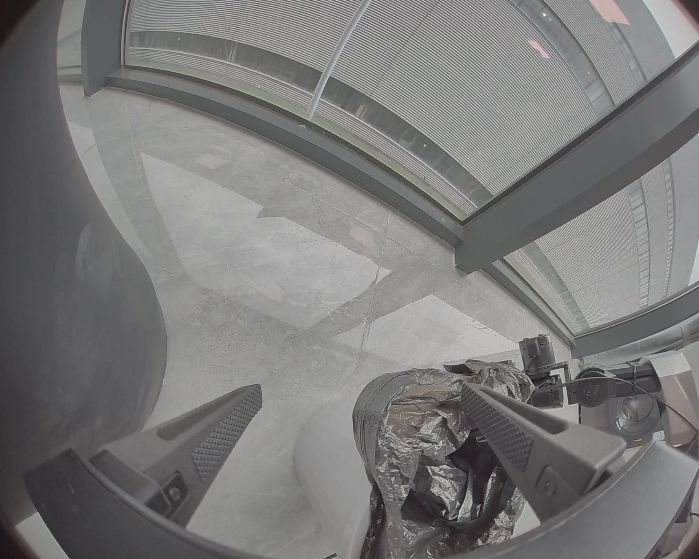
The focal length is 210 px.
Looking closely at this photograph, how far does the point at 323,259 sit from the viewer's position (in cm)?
41.5

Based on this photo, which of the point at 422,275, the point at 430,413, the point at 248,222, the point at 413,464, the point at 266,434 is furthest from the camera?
the point at 422,275

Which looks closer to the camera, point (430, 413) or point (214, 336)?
point (430, 413)

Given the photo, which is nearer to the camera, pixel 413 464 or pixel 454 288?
pixel 413 464

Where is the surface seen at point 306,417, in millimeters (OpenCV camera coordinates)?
(-69, 216, 292)

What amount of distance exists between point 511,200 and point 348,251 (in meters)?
0.486

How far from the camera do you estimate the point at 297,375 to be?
1.026ft

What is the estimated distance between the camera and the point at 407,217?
0.597m

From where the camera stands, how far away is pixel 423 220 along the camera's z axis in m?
0.601

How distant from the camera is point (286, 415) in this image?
28.1 cm

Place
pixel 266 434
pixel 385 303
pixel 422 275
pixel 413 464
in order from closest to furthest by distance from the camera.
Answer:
pixel 413 464, pixel 266 434, pixel 385 303, pixel 422 275

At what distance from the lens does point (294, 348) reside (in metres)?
0.328

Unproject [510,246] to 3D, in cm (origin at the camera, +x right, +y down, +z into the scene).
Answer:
(43.1, -9.0, 47.6)

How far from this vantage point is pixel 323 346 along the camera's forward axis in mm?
351

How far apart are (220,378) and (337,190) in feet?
1.527

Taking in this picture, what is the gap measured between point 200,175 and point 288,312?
333 millimetres

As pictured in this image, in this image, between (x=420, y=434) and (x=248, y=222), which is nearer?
(x=420, y=434)

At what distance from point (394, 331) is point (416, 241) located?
0.905 feet

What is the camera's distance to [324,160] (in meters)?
0.509

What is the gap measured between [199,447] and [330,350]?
318 mm

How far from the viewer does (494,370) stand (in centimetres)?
14.8

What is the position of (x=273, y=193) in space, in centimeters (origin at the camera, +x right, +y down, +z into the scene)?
(-16.2, -18.1, 41.7)

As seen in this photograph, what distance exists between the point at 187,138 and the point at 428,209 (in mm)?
661
